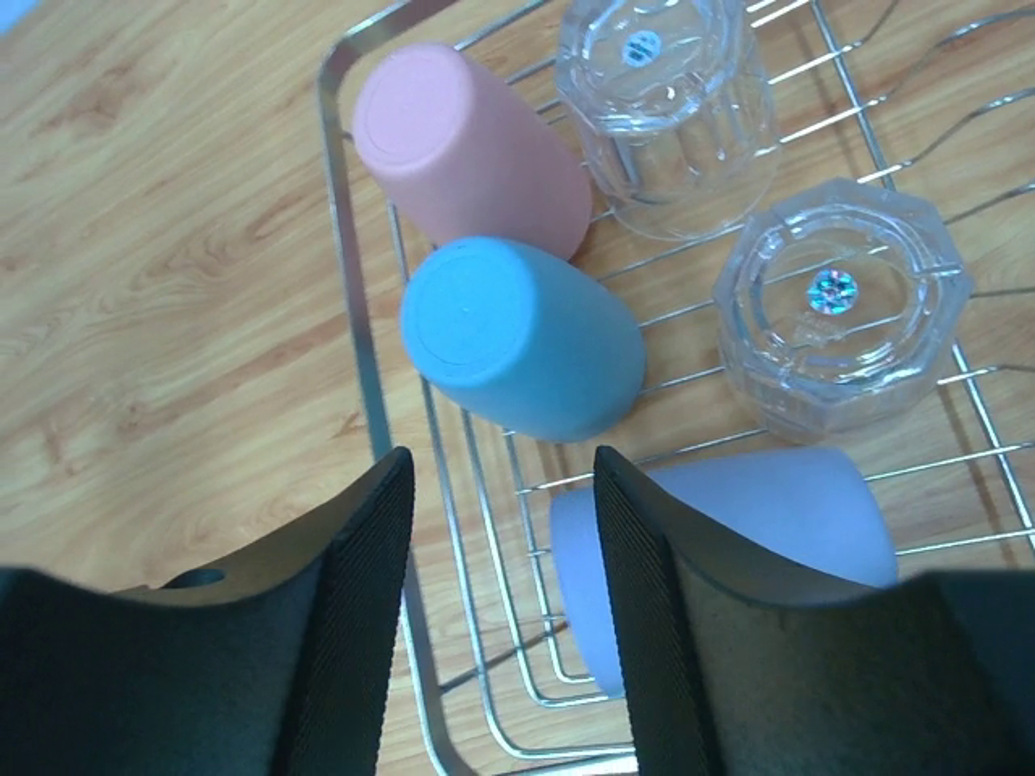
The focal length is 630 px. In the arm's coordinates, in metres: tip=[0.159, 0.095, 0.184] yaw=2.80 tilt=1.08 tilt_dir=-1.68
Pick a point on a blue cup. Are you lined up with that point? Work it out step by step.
Blue cup: at (511, 332)
Spot straight below the gripper: (653, 481)
Gap right in the picture ≈ -0.015 m
Gap up in the picture ≈ 0.045 m
Picture right, in the arm's axes = (cos(yaw), sin(yaw)) = (cos(2.80), sin(2.80)) = (-0.942, 0.335)
Picture up, in the arm's axes = (-sin(yaw), cos(yaw)) = (-0.335, -0.942)
Move = gap right × picture right + gap up × picture up = -0.015 × (-0.942, 0.335) + 0.045 × (-0.335, -0.942) = (-0.001, -0.047) m
Goal = tip + move = (0.159, 0.095) + (-0.001, -0.047) = (0.158, 0.048) m
Length of the move = √((-0.001)² + (-0.047)²) = 0.047 m
Lined up (within 0.02 m)? 0.047 ≥ 0.02, so no
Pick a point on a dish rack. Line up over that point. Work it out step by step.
Dish rack: at (508, 702)
Spot straight below the gripper: (653, 481)
Gap right in the picture ≈ -0.077 m
Gap up in the picture ≈ -0.111 m
Picture right, in the arm's axes = (cos(yaw), sin(yaw)) = (cos(2.80), sin(2.80)) = (-0.942, 0.335)
Picture up, in the arm's axes = (-sin(yaw), cos(yaw)) = (-0.335, -0.942)
Move = gap right × picture right + gap up × picture up = -0.077 × (-0.942, 0.335) + (-0.111) × (-0.335, -0.942) = (0.110, 0.079) m
Goal = tip + move = (0.159, 0.095) + (0.110, 0.079) = (0.269, 0.174) m
Length of the move = √(0.110² + 0.079²) = 0.135 m
Lined up to begin with (within 0.02 m)? 0.135 ≥ 0.02, so no
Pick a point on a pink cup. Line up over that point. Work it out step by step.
Pink cup: at (455, 146)
Spot straight below the gripper: (653, 481)
Gap right in the picture ≈ -0.036 m
Gap up in the picture ≈ 0.114 m
Picture right, in the arm's axes = (cos(yaw), sin(yaw)) = (cos(2.80), sin(2.80)) = (-0.942, 0.335)
Picture up, in the arm's axes = (-sin(yaw), cos(yaw)) = (-0.335, -0.942)
Move = gap right × picture right + gap up × picture up = -0.036 × (-0.942, 0.335) + 0.114 × (-0.335, -0.942) = (-0.004, -0.119) m
Goal = tip + move = (0.159, 0.095) + (-0.004, -0.119) = (0.155, -0.024) m
Length of the move = √((-0.004)² + (-0.119)²) = 0.119 m
Lined up to begin with (within 0.02 m)? 0.119 ≥ 0.02, so no
